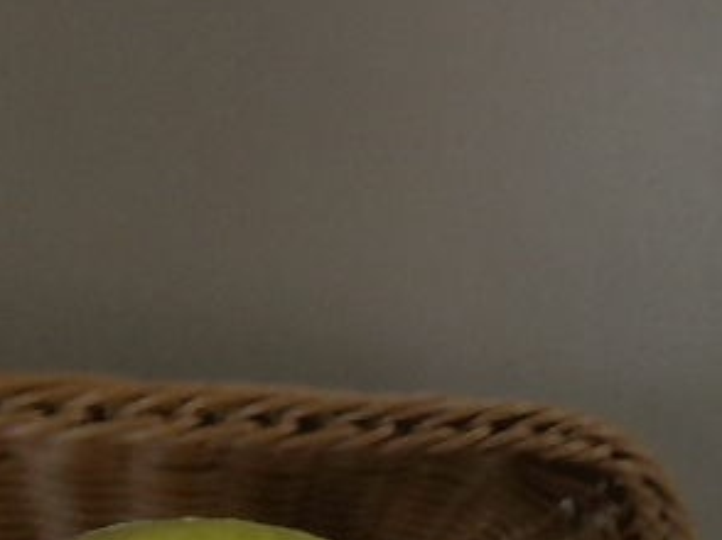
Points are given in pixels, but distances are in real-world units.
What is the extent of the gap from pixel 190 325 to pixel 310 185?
6.8 centimetres

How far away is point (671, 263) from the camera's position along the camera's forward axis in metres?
0.418

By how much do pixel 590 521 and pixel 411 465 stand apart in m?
0.050

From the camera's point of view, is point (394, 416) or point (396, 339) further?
point (396, 339)

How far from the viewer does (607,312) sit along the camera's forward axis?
1.315 ft

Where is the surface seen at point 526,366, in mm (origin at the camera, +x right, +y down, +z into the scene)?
(56, 33, 382)

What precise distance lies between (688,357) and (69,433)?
234 mm

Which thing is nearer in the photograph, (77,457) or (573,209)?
(77,457)

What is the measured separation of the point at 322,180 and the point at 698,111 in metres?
0.165

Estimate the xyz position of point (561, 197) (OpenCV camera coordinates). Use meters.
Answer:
(0.074, -0.027, 0.419)

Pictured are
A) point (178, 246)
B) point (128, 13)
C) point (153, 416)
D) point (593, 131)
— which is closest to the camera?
point (153, 416)

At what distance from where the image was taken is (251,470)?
0.881ft

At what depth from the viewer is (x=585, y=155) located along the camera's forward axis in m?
0.431

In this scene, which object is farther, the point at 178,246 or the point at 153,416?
the point at 178,246

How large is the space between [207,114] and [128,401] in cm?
16.3

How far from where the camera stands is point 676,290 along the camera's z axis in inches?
16.26

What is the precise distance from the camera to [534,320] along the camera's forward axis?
1.282ft

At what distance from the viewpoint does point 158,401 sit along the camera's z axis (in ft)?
0.833

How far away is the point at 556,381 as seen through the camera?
38.2 cm

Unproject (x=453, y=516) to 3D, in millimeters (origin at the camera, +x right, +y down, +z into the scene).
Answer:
(24, 65, 295)

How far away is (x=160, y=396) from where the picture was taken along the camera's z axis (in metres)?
0.254

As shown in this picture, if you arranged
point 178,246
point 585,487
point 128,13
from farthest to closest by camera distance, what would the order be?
point 128,13 → point 178,246 → point 585,487

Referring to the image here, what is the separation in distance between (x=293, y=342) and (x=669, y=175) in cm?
16.9
